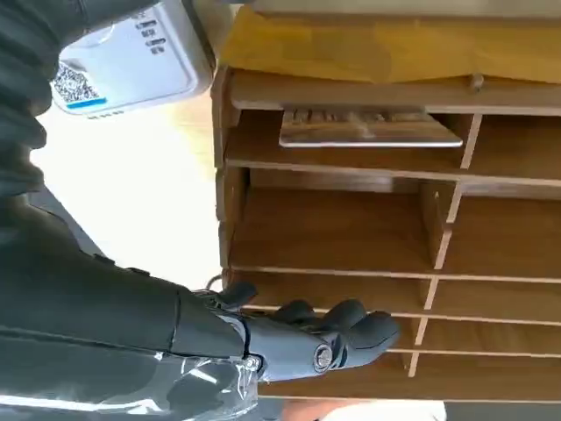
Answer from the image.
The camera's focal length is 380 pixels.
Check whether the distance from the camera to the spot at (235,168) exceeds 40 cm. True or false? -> False.
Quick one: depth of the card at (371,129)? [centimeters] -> 12.3
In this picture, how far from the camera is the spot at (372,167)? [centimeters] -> 15.6
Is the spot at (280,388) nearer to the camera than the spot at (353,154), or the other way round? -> spot at (353,154)
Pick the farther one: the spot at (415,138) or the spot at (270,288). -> spot at (270,288)
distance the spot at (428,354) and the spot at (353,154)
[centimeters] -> 13.8
